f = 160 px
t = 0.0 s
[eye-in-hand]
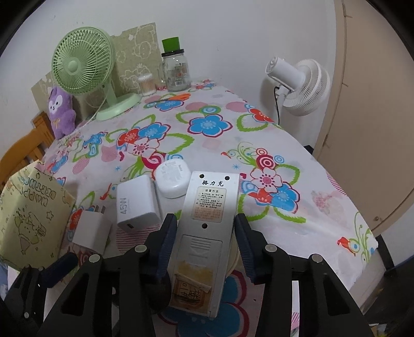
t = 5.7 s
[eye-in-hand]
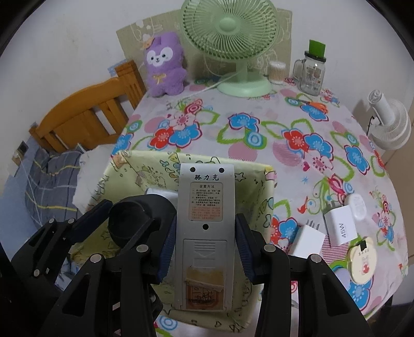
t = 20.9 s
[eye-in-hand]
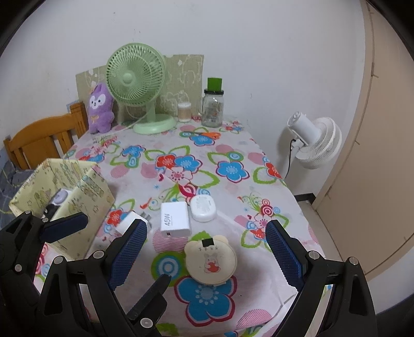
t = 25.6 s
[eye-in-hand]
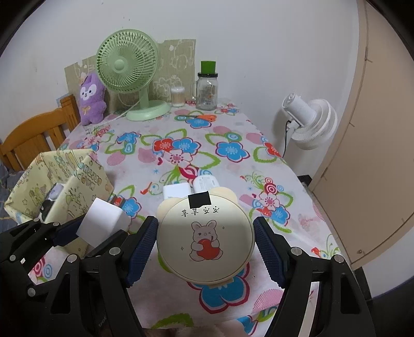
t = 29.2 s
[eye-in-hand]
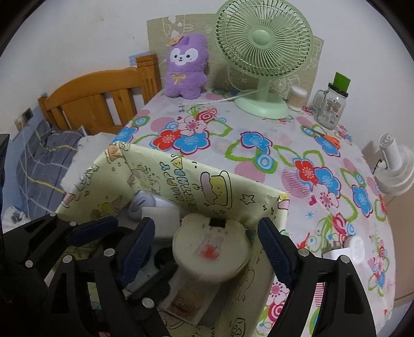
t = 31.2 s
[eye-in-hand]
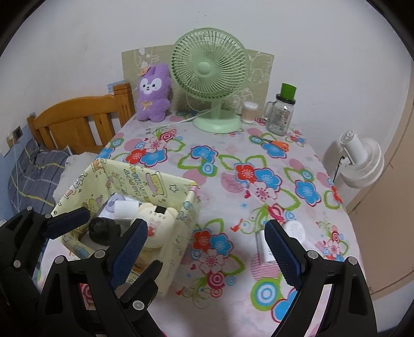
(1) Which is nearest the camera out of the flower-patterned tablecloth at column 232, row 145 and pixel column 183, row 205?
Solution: pixel column 183, row 205
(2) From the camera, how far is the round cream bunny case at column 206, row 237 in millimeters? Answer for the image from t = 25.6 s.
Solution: 110
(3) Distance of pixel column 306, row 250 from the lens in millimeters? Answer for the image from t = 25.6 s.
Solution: 195
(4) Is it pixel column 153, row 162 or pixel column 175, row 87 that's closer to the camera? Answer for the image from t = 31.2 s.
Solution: pixel column 153, row 162
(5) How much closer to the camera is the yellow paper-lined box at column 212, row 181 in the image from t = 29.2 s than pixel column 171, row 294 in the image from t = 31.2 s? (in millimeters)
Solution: 43
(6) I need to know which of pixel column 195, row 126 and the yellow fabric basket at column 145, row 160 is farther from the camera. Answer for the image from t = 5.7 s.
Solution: pixel column 195, row 126
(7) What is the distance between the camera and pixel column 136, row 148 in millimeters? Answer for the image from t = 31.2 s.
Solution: 428
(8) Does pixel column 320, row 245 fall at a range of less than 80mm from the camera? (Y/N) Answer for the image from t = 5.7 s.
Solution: N
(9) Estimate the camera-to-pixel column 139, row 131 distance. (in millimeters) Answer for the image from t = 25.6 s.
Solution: 435
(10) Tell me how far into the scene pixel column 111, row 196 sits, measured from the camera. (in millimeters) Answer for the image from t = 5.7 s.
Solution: 182
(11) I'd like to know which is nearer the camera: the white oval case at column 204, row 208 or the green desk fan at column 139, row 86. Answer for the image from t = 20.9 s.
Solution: white oval case
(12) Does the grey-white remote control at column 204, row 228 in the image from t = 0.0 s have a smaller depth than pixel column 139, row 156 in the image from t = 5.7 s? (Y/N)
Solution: Y
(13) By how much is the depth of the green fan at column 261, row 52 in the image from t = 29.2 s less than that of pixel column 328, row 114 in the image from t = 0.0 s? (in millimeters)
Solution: 588
